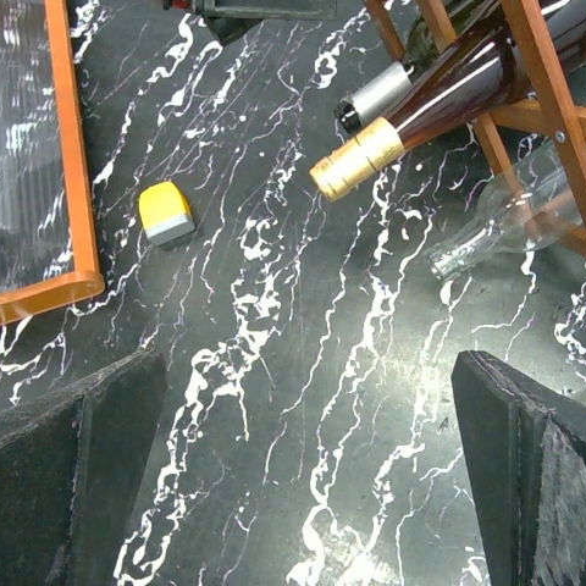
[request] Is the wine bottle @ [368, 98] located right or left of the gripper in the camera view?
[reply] right
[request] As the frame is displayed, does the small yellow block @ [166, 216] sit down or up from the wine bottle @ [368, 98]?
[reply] down
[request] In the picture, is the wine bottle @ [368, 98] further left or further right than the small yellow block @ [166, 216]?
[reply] right
